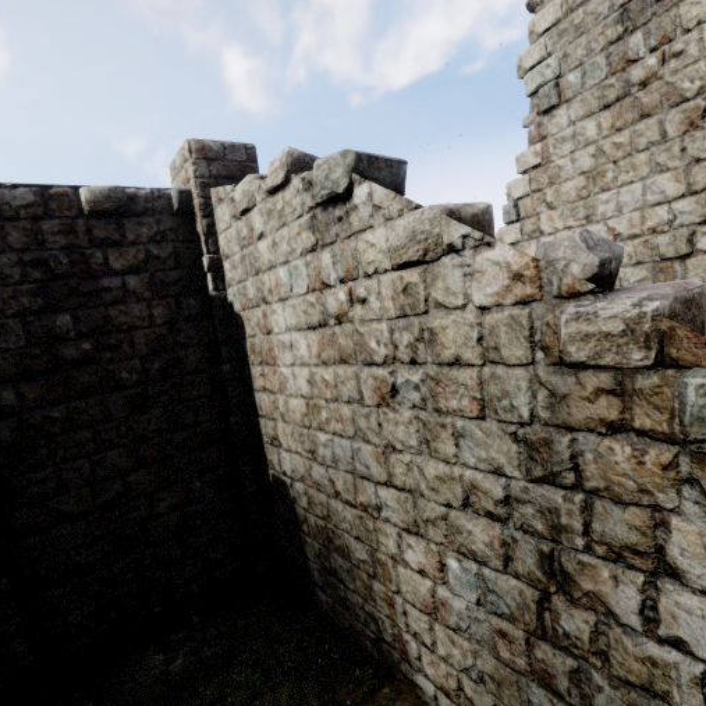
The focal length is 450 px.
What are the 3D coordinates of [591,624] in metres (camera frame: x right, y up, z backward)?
(1.82, -2.08, -3.26)

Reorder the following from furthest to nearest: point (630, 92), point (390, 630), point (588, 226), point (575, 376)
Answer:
point (588, 226) > point (630, 92) > point (390, 630) > point (575, 376)

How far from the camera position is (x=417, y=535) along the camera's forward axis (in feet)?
15.7

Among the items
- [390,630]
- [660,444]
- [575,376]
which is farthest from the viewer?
[390,630]

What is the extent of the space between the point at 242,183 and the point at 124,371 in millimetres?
3723

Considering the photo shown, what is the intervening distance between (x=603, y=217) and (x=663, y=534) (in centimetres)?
623

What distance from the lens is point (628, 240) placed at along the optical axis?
718cm

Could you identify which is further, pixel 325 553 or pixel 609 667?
pixel 325 553

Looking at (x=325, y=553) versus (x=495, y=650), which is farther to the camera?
(x=325, y=553)

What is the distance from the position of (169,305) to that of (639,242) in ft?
26.0

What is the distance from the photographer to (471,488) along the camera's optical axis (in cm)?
404

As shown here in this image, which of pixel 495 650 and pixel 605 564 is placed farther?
pixel 495 650

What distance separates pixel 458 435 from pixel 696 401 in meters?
1.94

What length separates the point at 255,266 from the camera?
23.4ft

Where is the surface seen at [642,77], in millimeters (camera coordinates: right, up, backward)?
(4245, 4017, -6669)

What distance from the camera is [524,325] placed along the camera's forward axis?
338 cm

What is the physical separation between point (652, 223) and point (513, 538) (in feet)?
18.7

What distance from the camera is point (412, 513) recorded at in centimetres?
477

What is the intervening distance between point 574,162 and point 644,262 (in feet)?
7.12

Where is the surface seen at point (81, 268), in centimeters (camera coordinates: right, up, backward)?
(-440, 136, -741)

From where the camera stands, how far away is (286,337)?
663 cm

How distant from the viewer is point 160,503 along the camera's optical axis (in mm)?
7911

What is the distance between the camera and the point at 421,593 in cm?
487
